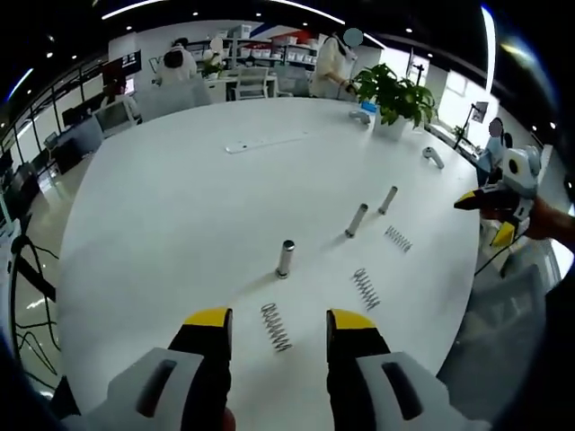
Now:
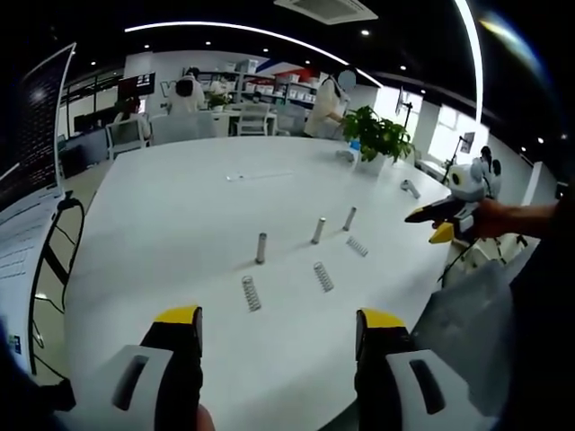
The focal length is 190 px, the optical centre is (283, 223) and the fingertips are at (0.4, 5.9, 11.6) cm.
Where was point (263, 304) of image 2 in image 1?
[293, 337]
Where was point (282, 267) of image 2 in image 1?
[312, 275]
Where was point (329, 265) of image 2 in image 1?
[371, 268]
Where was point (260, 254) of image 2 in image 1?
[284, 266]
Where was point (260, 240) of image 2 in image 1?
[284, 249]
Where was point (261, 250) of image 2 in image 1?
[286, 263]
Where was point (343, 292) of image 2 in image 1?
[389, 306]
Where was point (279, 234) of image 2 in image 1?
[305, 227]
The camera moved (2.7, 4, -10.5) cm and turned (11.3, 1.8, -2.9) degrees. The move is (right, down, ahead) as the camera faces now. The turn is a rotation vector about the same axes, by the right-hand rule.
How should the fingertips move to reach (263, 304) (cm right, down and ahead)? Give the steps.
Same point in image 1: (293, 337)
Lens distortion: too large to triangulate
Depth by eye ≈ 25.0 cm
Right of the camera ≈ -2.8 cm
Down from the camera ≈ 11.4 cm
From the fingertips = (right, down, depth) − fingertips = (-2.8, 11.4, 25.0) − (0.4, 5.9, 11.6) = (-3.2, 5.5, 13.4) cm
Between the fingers? no
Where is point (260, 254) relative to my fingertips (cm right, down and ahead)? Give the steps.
Same point in image 1: (284, 266)
Lens distortion: small
With the camera's turn undone = (284, 266) rotated by (-11.3, -1.8, 2.9) degrees = (275, 308)
Shift in y = 308 − 254 = 54 px
Pixels from centre = 308 − 223 = 85 px
Depth = (focal length × move down − pixels from centre × move ahead) ÷ shift = (190 × 4 − 85 × (-10.5)) ÷ 54 = (760 − (-892.5)) ÷ 54 = 1652.5 ÷ 54 = 30.6 cm
Right of the camera = (x − centre x) × depth ÷ focal length = (260 − 283) × 30.6 ÷ 190 = -3.7 cm
Down from the camera = (y − centre y) × depth ÷ focal length = (254 − 223) × 30.6 ÷ 190 = 5.0 cm
From the fingertips = (right, down, depth) − fingertips = (-3.7, 5.0, 30.6) − (0.4, 5.9, 11.6) = (-4.1, -0.9, 19.0) cm
Between the fingers? no
